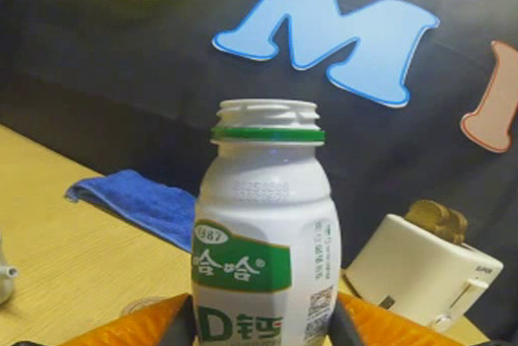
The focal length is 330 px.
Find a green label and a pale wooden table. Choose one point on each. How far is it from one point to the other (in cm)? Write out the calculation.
Green label: pixel (265, 264), depth ~ 10.4 cm
Pale wooden table: pixel (54, 264), depth ~ 22.7 cm
Difference in the image plane ~ 16.2 cm
Depth difference = 22.7 - 10.4 = 12.3 cm
Total distance = sqrt(difference in the image plane**2 + depth difference**2) = sqrt(16.2**2 + 12.3**2) = 20.3 cm
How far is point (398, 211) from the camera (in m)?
0.514
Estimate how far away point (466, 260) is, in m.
0.287
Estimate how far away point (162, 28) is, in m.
0.522
